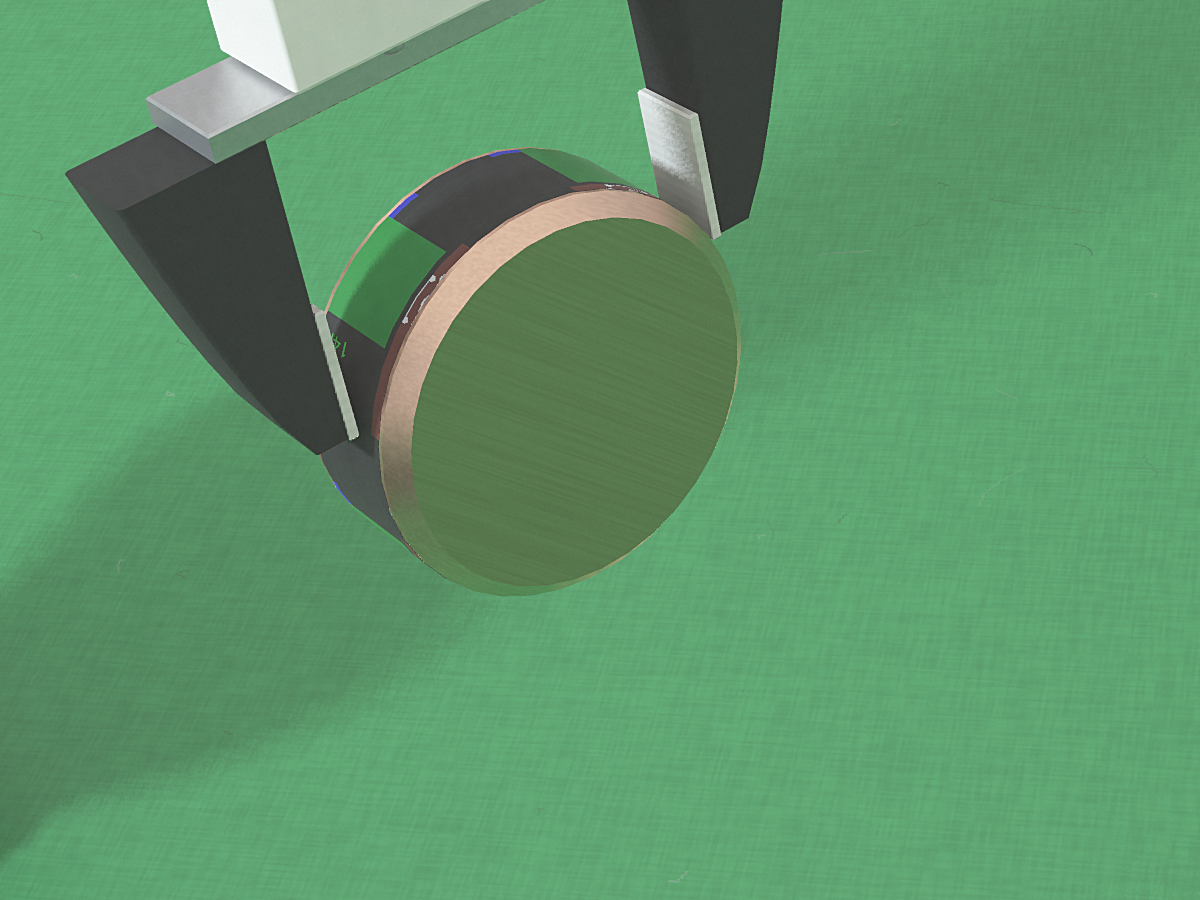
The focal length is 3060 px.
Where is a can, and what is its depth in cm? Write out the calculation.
Pixel: (530, 369)
Opposite edges: (395, 540), (653, 196)
Span in the image = √((653 − 395)² + (540 − 196)²) = 430 px
Physical span ≈ 8.3 cm
Distance = focal length × physical span ÷ span in the image = 3060 × 8.3 ÷ 430 = 59.1 cm
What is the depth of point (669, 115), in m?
0.600
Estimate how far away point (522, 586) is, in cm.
60.3
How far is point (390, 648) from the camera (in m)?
0.865
